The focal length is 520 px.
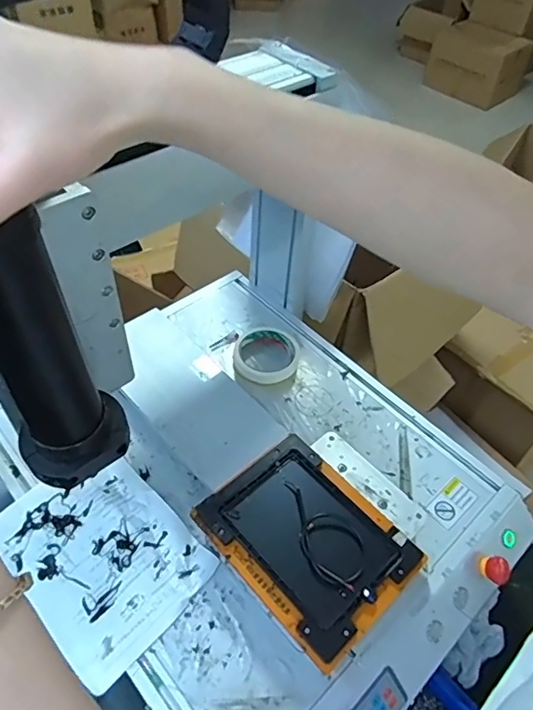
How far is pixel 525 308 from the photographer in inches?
11.22

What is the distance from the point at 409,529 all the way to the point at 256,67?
540mm

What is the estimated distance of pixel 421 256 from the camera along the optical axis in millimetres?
288

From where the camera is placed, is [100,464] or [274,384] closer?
[100,464]

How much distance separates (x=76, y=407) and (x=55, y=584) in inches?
10.83

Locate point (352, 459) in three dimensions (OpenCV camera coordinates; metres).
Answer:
(0.102, 0.124, 0.616)

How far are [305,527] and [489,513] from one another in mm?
248

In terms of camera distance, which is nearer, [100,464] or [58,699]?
[58,699]

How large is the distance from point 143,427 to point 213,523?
7.57 inches

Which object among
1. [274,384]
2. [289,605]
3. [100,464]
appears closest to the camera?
[100,464]

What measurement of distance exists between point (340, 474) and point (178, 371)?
0.839 ft

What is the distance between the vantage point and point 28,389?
34.1 cm

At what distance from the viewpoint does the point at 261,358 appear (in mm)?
770

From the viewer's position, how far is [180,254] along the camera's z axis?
107.2 cm

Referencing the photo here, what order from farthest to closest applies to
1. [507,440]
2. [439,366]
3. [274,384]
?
[507,440], [439,366], [274,384]

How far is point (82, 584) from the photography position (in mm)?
547

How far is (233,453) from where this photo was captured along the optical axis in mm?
637

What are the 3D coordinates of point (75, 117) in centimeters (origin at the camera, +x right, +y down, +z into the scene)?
(-7.7, -9.6, 21.1)

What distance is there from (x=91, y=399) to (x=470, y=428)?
1.399m

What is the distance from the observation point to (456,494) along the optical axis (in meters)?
0.641

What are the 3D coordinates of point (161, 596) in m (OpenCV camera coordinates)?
(-0.108, 0.249, 0.537)

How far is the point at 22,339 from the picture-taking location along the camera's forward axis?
1.014 feet
